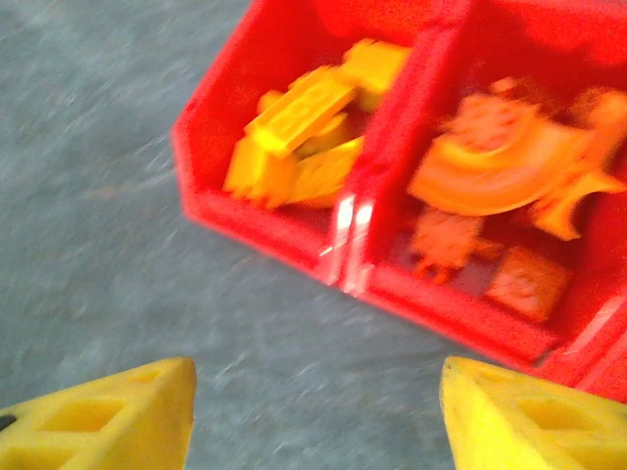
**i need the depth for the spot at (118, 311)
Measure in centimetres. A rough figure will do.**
29 centimeters

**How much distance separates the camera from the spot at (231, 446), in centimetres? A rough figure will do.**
24 centimeters

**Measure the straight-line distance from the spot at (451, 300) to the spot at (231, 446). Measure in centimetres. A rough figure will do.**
16 centimeters

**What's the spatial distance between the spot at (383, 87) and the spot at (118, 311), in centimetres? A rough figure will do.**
25 centimeters

